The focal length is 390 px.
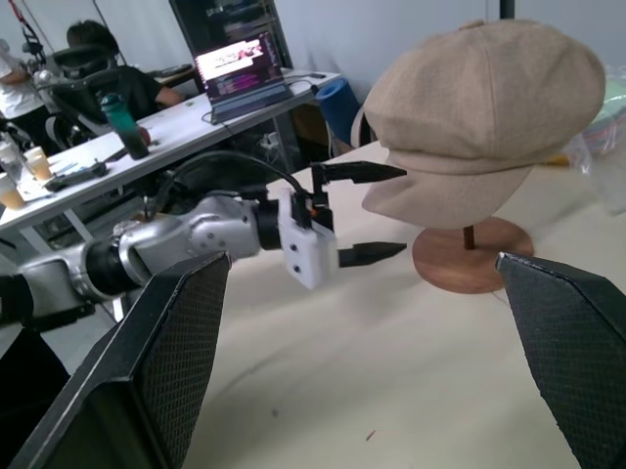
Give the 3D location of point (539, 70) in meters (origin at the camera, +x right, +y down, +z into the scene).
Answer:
(0.185, -0.132, 0.307)

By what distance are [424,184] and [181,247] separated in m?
0.24

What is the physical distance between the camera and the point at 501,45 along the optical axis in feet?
1.04

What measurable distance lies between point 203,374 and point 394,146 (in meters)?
0.35

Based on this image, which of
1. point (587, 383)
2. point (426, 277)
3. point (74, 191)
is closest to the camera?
point (587, 383)

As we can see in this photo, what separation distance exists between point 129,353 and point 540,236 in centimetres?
51.1

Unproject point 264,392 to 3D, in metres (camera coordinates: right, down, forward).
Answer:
(-0.045, 0.160, 0.391)

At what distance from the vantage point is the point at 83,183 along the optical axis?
144.0 cm

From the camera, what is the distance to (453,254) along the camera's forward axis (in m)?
0.47

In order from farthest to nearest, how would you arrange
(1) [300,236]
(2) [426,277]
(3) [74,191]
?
(3) [74,191]
(2) [426,277]
(1) [300,236]

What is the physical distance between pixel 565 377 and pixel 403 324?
0.35 meters

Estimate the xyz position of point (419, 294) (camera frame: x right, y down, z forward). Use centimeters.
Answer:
(12.7, 6.9, 44.5)

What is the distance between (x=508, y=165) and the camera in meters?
0.34

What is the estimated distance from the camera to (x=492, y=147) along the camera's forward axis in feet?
1.04

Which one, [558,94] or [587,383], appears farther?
[558,94]

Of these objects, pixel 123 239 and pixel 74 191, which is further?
pixel 74 191

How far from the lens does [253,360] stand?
428mm

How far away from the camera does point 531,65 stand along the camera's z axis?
0.31m

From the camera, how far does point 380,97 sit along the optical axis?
38.2cm

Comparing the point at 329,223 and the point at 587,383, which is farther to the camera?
the point at 329,223

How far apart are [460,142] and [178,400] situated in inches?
12.54

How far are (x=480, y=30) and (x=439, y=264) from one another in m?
0.25

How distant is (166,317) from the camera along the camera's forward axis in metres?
0.07
